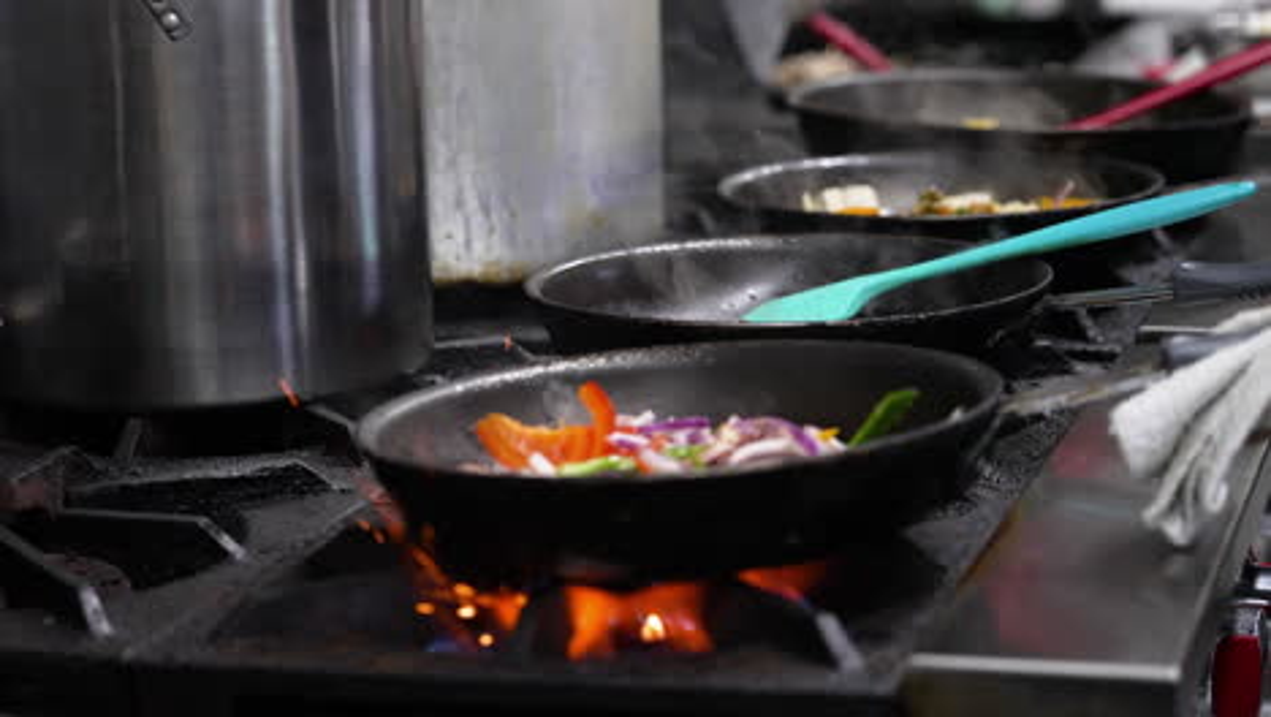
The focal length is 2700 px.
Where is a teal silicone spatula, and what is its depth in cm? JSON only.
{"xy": [1006, 248], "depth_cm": 140.9}
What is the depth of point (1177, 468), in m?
1.127
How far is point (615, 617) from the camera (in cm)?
109.9
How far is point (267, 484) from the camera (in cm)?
130.3
